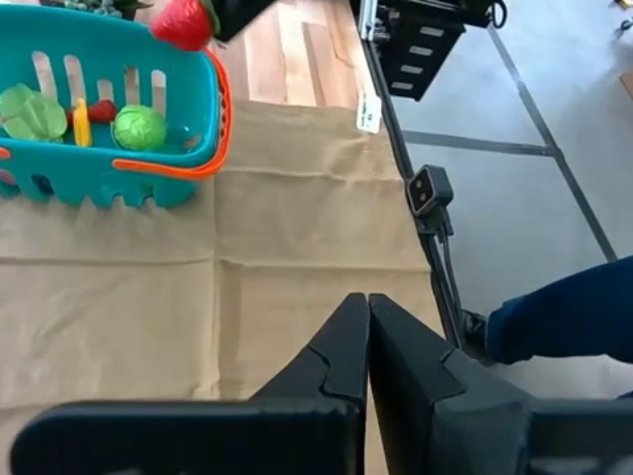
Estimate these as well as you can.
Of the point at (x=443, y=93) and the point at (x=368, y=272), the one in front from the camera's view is the point at (x=368, y=272).
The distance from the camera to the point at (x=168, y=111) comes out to 46.7 cm.
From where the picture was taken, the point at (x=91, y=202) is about 40.7 cm away.
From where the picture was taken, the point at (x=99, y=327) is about 35.2 cm away.
